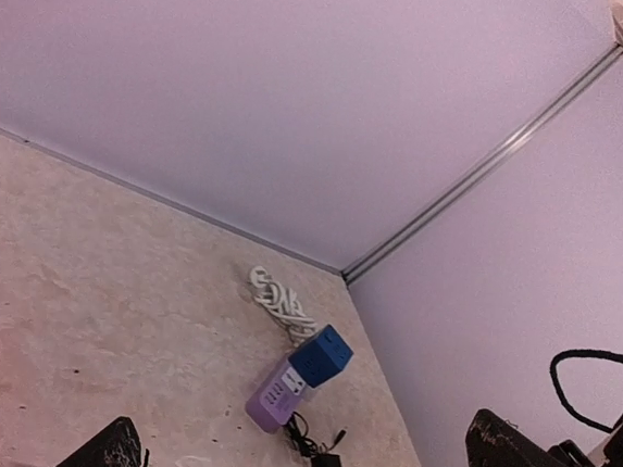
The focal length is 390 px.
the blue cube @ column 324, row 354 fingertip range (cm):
42
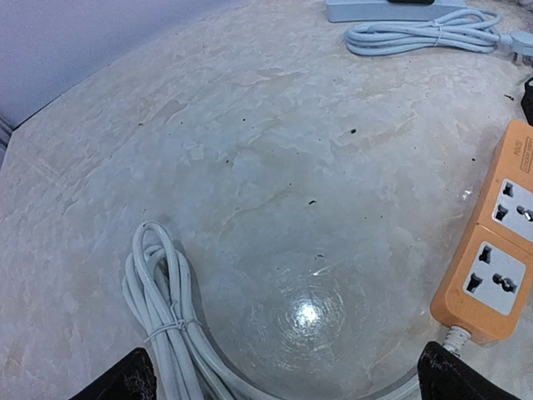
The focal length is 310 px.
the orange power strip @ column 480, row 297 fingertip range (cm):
12
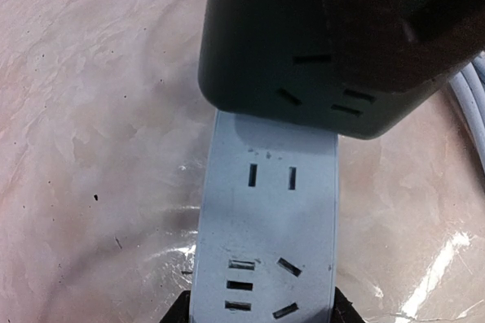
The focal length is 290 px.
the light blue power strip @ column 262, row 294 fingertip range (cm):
2
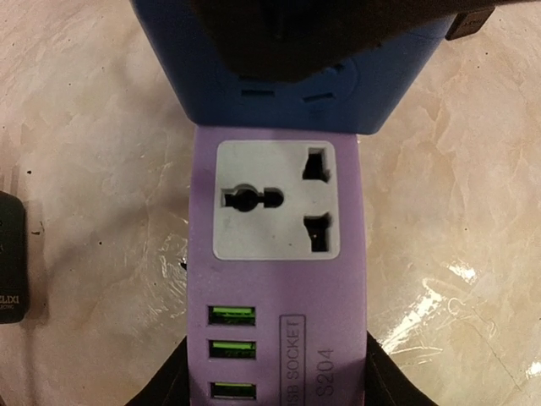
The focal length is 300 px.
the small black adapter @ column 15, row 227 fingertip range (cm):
12
